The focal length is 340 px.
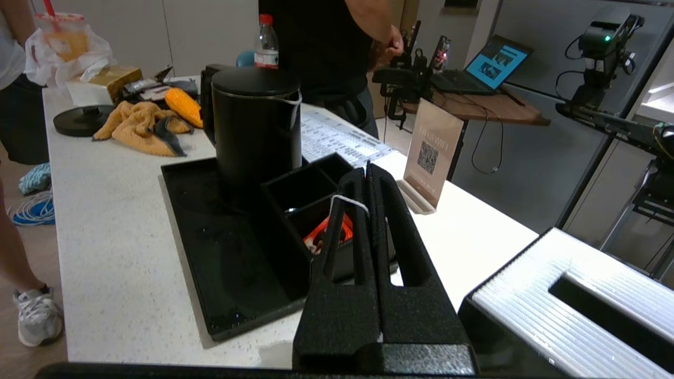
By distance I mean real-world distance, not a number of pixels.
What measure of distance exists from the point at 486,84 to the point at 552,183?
1.611 feet

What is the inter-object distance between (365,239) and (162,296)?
37.3 cm

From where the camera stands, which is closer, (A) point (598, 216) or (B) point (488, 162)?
(A) point (598, 216)

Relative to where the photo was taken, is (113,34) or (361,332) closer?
(361,332)

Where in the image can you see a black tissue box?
(579, 310)

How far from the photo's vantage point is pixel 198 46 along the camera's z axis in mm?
1807

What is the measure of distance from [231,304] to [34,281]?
4.464 ft

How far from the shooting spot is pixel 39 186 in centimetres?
197.6

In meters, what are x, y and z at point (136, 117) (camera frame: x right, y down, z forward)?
(-0.429, -0.155, 0.712)

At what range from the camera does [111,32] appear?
159.0cm

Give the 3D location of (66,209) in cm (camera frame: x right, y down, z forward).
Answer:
(-41.1, 2.9, 50.5)

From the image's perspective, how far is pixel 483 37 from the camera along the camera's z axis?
5.150 feet

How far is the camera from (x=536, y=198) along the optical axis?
1.447 metres

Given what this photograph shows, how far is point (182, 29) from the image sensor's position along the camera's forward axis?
1.733 metres

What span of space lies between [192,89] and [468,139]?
49.50 inches

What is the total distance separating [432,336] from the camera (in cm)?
6.9

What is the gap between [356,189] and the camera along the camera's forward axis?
0.110m

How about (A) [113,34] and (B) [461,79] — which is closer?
(B) [461,79]
